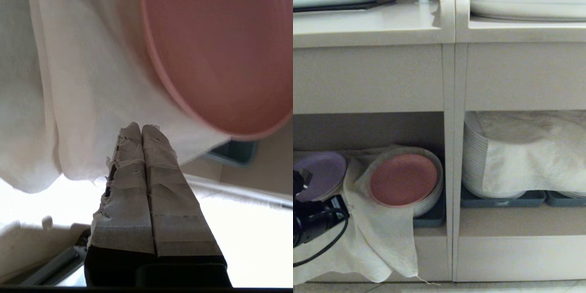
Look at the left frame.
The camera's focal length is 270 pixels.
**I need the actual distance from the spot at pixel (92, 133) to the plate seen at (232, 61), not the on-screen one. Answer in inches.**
6.0

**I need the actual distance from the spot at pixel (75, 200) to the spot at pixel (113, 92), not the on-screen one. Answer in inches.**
21.2

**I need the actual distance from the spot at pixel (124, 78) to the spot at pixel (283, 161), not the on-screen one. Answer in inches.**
8.2

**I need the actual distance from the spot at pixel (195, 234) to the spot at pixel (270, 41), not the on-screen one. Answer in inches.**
10.4

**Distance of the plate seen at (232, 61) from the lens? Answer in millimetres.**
257

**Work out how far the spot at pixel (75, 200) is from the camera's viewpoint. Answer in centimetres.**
67.1

